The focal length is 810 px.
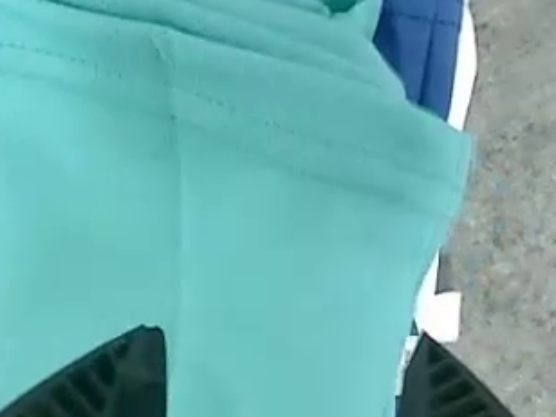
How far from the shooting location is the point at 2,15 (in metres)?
0.16

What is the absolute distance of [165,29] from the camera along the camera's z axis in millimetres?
158

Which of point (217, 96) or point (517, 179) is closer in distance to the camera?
point (217, 96)

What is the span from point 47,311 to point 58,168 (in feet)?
0.10

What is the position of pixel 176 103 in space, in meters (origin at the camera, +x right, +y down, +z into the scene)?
(-0.021, -0.021, 0.163)

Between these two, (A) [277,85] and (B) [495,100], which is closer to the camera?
(A) [277,85]

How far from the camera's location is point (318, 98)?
0.528 feet

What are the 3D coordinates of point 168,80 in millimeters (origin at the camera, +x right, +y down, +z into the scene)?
(-22, -26, 161)

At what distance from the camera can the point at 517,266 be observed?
0.24 meters

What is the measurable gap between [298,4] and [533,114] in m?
0.10

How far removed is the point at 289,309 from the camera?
0.556 feet

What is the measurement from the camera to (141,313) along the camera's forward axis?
170 mm

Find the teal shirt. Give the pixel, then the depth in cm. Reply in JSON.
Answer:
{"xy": [83, 257], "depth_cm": 16.8}

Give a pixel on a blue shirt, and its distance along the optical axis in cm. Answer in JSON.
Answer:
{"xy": [425, 4], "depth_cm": 18.5}

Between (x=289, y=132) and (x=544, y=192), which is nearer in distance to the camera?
(x=289, y=132)

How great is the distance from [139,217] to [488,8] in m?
0.12

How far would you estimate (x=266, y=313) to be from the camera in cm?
17.0

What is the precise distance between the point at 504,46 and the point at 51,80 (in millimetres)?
132

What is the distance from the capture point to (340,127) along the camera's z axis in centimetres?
16.3
